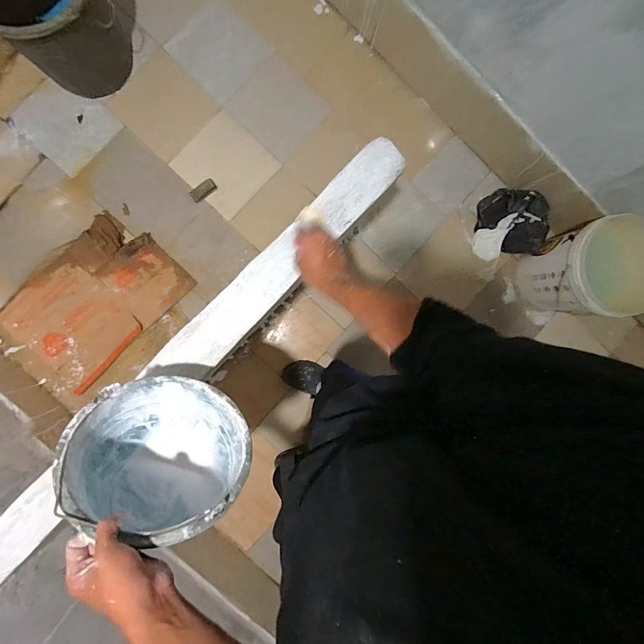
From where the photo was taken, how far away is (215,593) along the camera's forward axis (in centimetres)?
113.6

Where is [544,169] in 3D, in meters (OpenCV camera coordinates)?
(0.809, -0.556, 1.297)

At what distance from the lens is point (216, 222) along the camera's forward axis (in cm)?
136.3

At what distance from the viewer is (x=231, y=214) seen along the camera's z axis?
1.36 m

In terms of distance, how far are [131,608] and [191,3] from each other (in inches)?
71.08

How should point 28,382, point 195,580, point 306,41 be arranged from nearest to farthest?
point 195,580, point 28,382, point 306,41

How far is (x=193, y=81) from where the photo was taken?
4.502ft

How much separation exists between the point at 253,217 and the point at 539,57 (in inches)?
40.88

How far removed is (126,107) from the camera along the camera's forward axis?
133.2 cm

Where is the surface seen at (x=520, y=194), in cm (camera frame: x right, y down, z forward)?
(74.7, -48.0, 134.1)

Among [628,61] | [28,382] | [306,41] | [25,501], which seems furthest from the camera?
[306,41]

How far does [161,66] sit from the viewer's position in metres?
1.36

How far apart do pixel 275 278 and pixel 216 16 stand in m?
1.22

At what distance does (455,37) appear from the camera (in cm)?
115.9

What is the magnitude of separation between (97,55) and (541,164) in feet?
5.37

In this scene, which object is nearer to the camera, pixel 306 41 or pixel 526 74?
pixel 526 74

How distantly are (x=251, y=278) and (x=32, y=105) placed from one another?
4.056 ft

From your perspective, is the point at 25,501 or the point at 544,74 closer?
the point at 25,501

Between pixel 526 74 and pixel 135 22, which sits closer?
pixel 526 74

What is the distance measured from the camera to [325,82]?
1.50 metres

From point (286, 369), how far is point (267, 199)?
645 mm

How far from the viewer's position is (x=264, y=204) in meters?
1.35

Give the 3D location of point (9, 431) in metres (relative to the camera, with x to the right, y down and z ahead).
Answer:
(-0.903, 0.317, 1.031)
